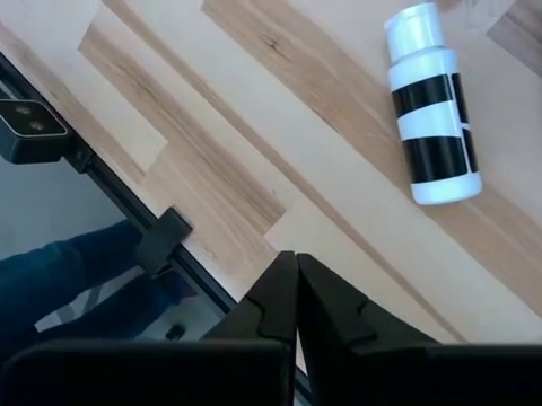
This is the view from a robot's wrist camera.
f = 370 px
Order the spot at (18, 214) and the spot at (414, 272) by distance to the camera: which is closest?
spot at (414, 272)
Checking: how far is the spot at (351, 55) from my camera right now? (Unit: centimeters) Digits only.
22.1
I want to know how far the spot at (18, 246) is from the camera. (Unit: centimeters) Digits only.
158.1
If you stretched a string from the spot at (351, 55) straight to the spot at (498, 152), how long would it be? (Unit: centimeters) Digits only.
10.0
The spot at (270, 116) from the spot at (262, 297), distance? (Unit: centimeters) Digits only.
18.6
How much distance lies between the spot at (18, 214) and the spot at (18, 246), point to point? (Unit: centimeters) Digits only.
14.8
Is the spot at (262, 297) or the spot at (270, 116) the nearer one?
spot at (262, 297)
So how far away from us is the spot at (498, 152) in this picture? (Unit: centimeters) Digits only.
20.4
